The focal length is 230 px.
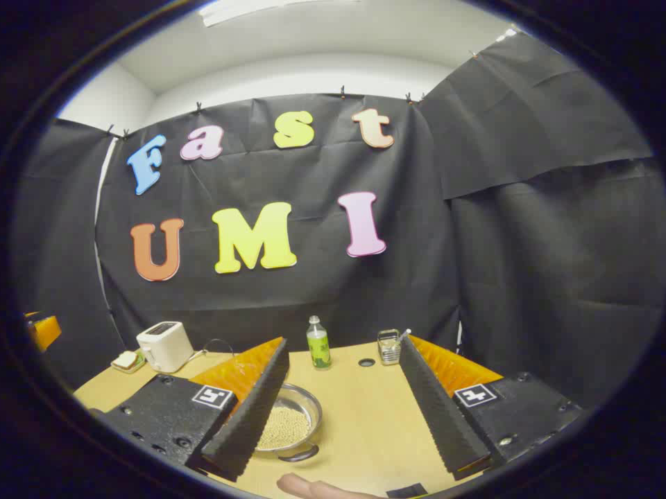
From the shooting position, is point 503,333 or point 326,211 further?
point 326,211

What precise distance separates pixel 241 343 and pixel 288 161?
98.9cm

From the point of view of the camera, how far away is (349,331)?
3.141 ft

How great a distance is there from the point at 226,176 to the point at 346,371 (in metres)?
1.048

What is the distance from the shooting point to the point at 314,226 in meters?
0.994

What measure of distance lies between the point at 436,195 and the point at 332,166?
0.553 m

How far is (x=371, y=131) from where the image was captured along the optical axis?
1063 millimetres

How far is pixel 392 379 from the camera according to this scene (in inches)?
20.70

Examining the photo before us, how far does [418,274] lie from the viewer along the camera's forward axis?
1016mm

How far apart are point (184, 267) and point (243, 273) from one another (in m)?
0.297

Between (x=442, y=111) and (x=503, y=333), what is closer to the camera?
(x=503, y=333)

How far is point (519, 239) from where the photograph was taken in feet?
2.012

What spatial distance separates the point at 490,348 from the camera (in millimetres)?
699

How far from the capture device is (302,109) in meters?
1.024

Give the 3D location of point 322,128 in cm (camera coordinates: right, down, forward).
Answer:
(-5.9, -73.9, 104.4)

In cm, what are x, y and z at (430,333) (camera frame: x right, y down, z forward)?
(48.1, 47.2, 96.2)
